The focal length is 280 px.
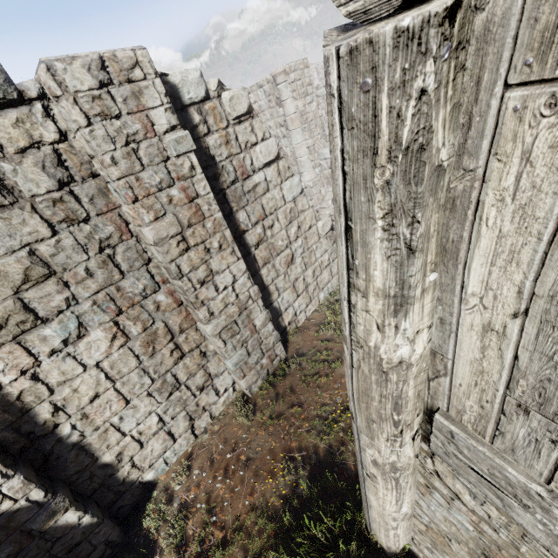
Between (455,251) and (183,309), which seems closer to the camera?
(455,251)

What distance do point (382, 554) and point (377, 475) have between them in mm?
2145

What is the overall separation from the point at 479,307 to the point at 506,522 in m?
1.55

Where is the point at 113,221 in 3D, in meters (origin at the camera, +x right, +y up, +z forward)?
(-2.42, 0.85, 4.09)

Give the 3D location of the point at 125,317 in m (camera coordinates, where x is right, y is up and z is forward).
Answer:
(-2.43, -0.62, 4.44)

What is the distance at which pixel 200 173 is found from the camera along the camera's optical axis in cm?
450

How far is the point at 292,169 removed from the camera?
15.0 meters

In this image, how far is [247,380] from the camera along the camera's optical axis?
599 centimetres

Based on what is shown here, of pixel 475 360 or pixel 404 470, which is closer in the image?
pixel 475 360

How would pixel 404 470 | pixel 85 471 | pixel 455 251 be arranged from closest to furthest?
pixel 455 251
pixel 404 470
pixel 85 471

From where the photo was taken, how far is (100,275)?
13.4 ft

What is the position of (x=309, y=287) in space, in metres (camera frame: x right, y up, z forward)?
(0.86, -0.23, 7.74)

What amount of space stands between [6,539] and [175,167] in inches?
210

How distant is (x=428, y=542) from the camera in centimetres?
289

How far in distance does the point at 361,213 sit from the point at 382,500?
278 cm

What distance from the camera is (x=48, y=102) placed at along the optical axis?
11.1ft

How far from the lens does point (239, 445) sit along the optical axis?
535 cm

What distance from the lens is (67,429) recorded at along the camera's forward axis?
4117 mm

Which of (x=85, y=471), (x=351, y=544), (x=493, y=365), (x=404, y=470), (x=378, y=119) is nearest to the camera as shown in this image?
(x=378, y=119)

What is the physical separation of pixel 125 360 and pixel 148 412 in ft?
3.80

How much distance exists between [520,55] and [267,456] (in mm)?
5728

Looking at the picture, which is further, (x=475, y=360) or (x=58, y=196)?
(x=58, y=196)

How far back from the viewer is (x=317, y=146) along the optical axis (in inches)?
520
